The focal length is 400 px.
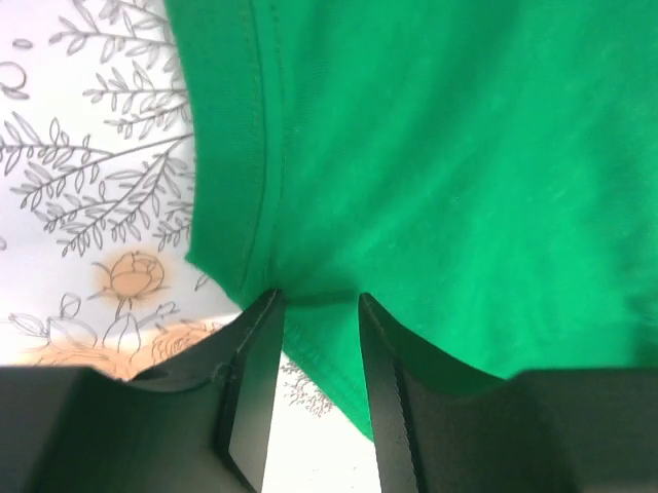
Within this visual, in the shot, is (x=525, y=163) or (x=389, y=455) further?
(x=525, y=163)

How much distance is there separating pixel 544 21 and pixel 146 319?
0.161m

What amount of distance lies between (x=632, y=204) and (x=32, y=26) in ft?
0.690

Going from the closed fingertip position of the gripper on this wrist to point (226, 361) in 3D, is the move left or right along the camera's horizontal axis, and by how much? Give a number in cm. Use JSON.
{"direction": "left", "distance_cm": 1.8}

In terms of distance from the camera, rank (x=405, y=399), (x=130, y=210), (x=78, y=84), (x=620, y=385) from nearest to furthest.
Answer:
(x=620, y=385)
(x=405, y=399)
(x=78, y=84)
(x=130, y=210)

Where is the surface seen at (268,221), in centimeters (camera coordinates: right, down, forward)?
(-1.7, -1.0, 13.4)

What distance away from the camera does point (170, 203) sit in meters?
0.123

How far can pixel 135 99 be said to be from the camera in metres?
0.106

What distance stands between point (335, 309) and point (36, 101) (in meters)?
0.116

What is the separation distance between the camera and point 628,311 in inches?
8.01

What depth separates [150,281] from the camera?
0.137 metres

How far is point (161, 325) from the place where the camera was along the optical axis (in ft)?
0.483

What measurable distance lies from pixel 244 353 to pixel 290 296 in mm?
67

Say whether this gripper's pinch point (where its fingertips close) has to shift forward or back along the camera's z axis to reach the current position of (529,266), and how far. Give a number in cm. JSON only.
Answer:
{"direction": "forward", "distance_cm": 2.1}

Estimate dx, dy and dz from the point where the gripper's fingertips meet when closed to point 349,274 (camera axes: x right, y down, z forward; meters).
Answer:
(0.012, -0.009, 0.005)

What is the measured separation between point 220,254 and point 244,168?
0.031 meters

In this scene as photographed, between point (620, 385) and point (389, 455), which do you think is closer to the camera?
point (620, 385)

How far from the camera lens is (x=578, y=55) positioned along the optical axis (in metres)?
0.125

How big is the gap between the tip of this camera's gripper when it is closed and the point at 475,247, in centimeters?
6.6

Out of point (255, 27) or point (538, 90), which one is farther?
point (538, 90)

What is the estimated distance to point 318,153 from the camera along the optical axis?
12.5 cm

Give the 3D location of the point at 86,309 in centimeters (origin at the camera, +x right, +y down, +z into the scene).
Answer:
(-8.0, 2.0, 13.7)

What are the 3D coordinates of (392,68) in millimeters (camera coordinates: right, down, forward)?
(20, -52, 115)

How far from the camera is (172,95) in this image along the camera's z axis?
0.353ft

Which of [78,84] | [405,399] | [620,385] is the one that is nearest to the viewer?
[620,385]

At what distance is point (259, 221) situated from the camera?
0.436 feet
